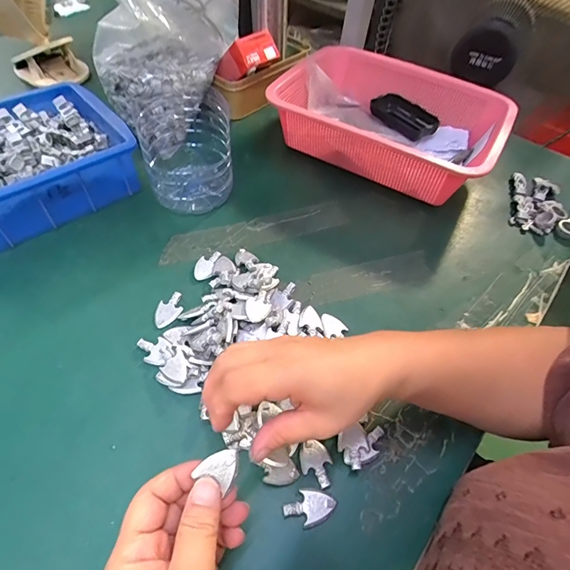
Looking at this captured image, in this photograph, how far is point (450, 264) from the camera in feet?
1.45

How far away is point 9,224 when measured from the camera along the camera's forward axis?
39.3cm

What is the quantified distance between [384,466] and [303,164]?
405 millimetres

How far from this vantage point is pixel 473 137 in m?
0.57

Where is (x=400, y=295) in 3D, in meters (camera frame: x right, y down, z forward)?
(0.126, 0.012, 0.406)

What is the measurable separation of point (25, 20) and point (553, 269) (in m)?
0.79

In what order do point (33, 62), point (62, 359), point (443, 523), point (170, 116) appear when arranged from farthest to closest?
1. point (33, 62)
2. point (170, 116)
3. point (62, 359)
4. point (443, 523)

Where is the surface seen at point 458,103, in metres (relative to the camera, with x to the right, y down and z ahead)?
(0.260, -0.273, 0.560)

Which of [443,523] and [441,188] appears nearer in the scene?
[443,523]

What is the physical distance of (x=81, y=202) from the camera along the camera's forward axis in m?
0.43

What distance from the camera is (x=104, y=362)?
0.34m

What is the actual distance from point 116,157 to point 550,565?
488 millimetres

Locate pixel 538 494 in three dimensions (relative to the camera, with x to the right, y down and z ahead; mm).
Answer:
(142, 117, 208)

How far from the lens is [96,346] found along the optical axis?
35.0 centimetres

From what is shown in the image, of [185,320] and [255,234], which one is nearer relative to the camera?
[185,320]

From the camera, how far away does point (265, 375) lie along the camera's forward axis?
22.8 cm

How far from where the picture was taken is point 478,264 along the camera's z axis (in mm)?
448

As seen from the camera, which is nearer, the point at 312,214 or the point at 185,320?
the point at 185,320

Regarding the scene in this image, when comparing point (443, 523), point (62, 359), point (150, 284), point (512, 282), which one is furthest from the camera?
point (512, 282)

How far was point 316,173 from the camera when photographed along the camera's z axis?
532mm

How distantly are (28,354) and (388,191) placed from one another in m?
0.46

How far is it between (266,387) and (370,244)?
0.28 meters
